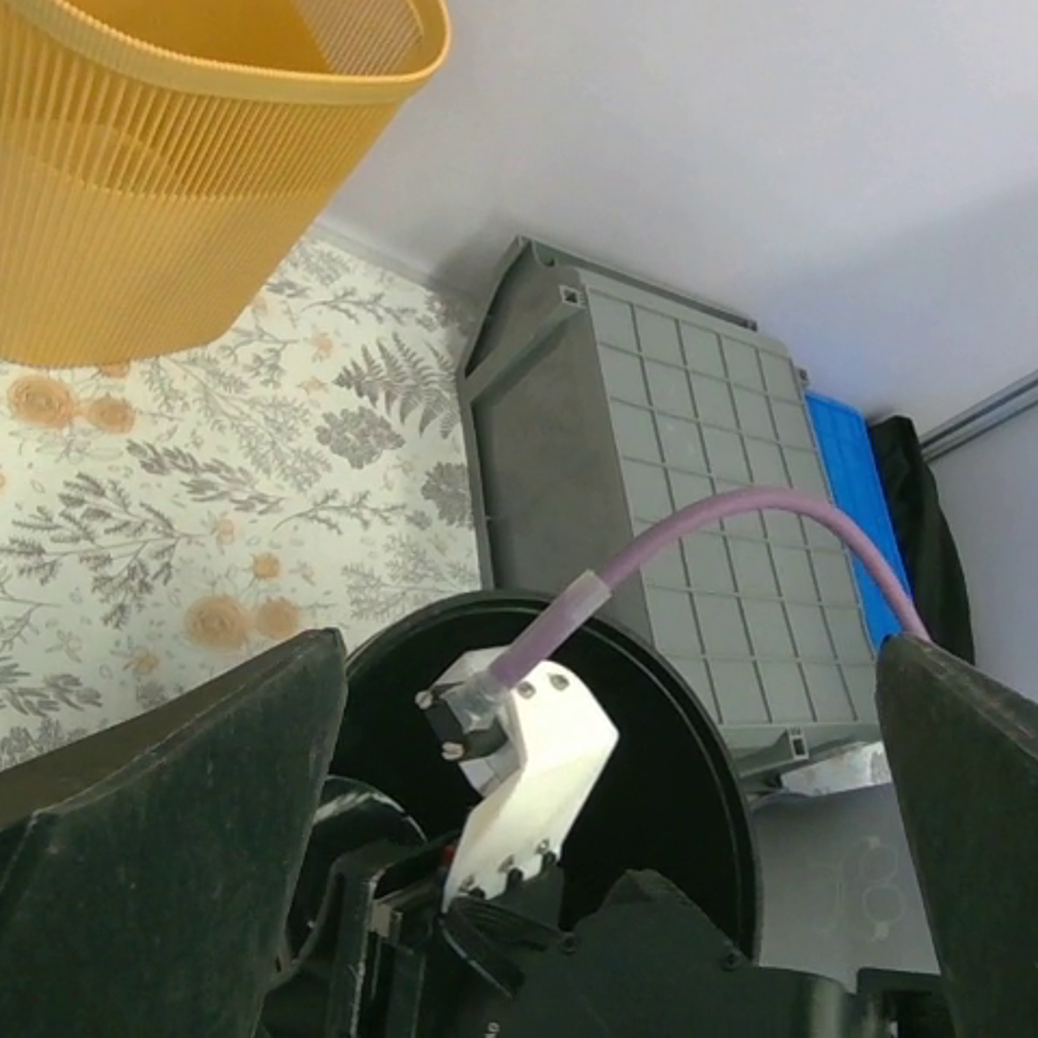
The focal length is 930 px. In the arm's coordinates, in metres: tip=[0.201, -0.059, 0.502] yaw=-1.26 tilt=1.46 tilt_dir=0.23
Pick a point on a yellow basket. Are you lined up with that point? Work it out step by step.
Yellow basket: pixel (115, 195)
Spot straight below the gripper: (44, 959)
Gap right in the image: about -0.100 m, ignoring height (the point only appears right of the landing spot because of the viewpoint)
Gap up in the image: about 0.325 m
Image right, in the arm's axes = (cos(yaw), sin(yaw)) = (cos(-1.26), sin(-1.26)) = (0.306, -0.952)
Image up, in the arm's axes = (-sin(yaw), cos(yaw)) = (0.952, 0.306)
Move = gap right * image right + gap up * image up = -0.100 * (0.306, -0.952) + 0.325 * (0.952, 0.306) = (0.279, 0.195) m
New position = tip + move = (0.201, -0.059) + (0.279, 0.195) = (0.480, 0.136) m
Length of the move = sqrt(0.279^2 + 0.195^2) = 0.340 m
Lined up (within 0.02 m)? 0.340 >= 0.02, so no
